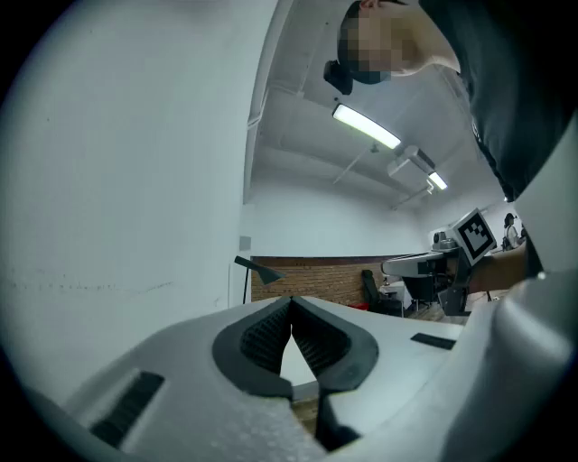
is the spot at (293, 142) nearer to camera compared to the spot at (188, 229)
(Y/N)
N

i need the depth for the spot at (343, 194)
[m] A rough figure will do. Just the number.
2.9

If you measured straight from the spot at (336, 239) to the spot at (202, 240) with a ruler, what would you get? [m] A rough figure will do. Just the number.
2.4

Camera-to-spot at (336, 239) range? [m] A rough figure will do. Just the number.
2.4

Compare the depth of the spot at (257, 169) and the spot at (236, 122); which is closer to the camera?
spot at (236, 122)

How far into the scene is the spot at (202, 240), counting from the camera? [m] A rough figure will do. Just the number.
0.3

